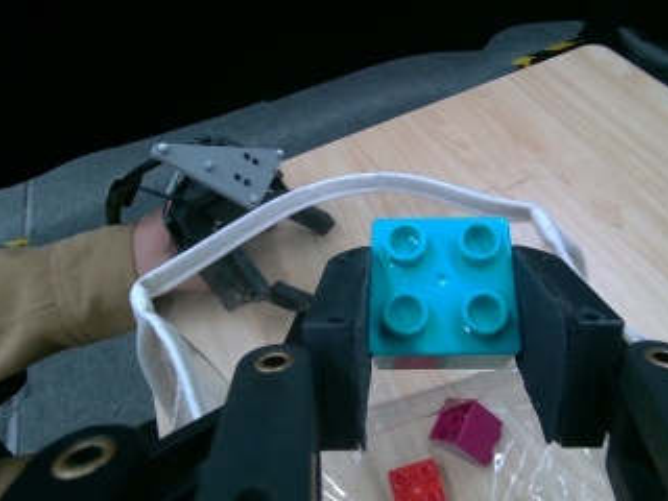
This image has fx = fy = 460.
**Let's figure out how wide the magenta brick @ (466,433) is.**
4 cm

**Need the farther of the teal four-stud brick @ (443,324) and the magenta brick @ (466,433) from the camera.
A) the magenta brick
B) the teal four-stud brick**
A) the magenta brick

